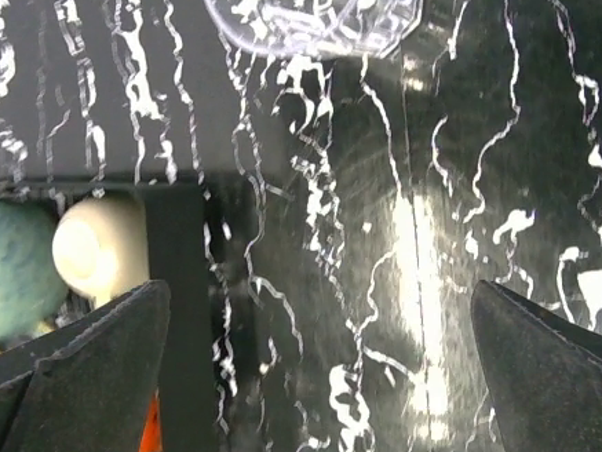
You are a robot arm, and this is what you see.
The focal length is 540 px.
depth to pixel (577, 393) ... 8.5 centimetres
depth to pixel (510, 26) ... 25.6 centimetres
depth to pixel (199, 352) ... 33.4 centimetres
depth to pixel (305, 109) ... 32.0 centimetres
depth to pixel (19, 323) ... 37.6 centimetres
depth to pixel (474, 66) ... 26.7 centimetres
